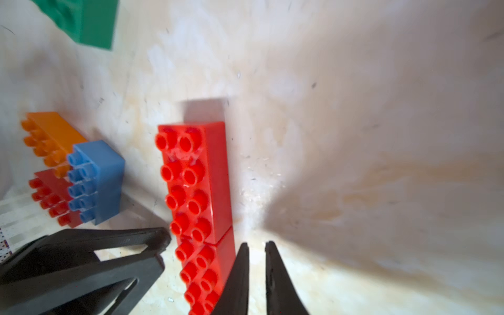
In order to be centred horizontally, the green lego brick seen at column 84, row 19 would have to be shifted to the right.
The answer for where the green lego brick seen at column 84, row 19 is vertically in the image relative to the blue brick seen at column 97, row 174 is up.
